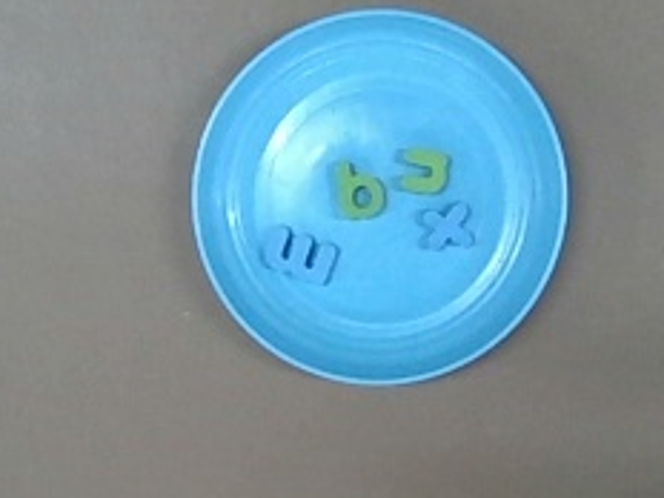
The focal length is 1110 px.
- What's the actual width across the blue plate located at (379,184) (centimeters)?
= 19.9
